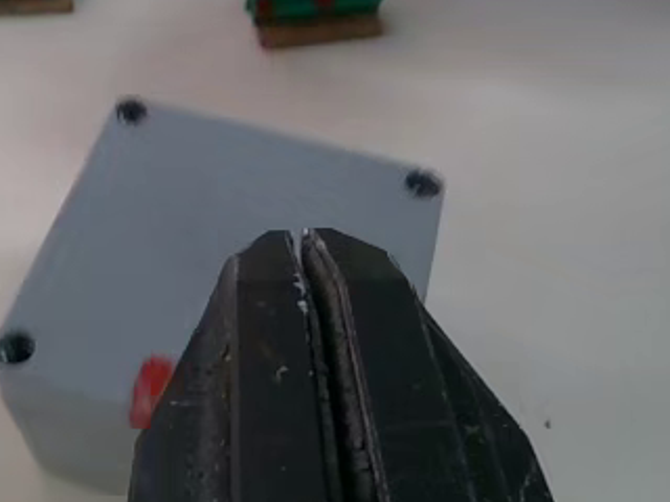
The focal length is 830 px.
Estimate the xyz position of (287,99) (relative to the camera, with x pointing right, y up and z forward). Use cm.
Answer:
(-1.6, 5.0, 27.3)

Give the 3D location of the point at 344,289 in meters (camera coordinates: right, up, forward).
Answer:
(0.001, -0.003, 0.076)

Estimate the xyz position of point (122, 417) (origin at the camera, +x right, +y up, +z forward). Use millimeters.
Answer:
(-39, -30, 149)

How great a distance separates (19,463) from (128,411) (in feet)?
0.20

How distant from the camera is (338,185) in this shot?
6.97 inches

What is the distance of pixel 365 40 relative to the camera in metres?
0.29

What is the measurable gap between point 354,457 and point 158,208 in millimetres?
118

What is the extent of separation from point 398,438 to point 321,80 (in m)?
0.23

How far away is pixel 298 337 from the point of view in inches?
2.80

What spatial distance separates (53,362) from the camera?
0.488 feet

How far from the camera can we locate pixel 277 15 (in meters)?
0.28

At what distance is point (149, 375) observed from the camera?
0.15 meters

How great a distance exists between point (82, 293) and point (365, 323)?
0.327 feet

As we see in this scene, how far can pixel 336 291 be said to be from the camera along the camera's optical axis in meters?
0.08

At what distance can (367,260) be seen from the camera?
81 mm

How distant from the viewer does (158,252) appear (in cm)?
16.6
